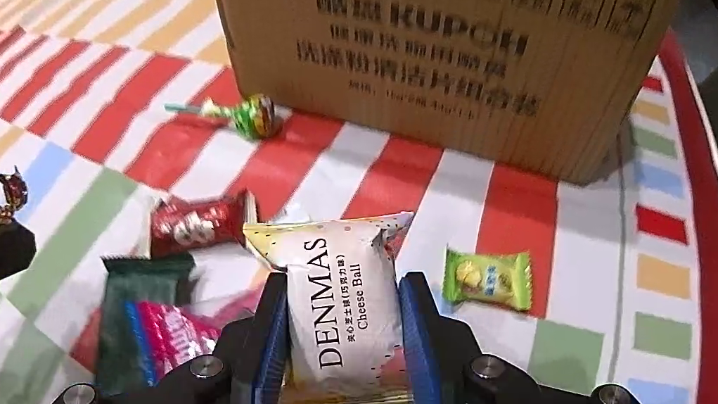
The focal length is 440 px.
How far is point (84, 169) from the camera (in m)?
0.253
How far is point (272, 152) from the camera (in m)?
0.255
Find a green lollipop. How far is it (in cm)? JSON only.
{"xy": [248, 113], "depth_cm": 24.8}
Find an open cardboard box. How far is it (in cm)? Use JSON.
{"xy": [438, 8], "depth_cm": 17.8}
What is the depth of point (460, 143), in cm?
24.1
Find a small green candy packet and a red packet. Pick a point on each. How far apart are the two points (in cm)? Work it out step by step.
Small green candy packet: pixel (487, 279), depth ≈ 18.4 cm
Red packet: pixel (195, 226), depth ≈ 20.4 cm
Offset in the image plane ≈ 13.9 cm
Depth offset = 20.4 - 18.4 = 2.0 cm
Straight-line distance = √(offset in the image plane² + depth offset²) = √(13.9² + 2.0²) = 14.0 cm
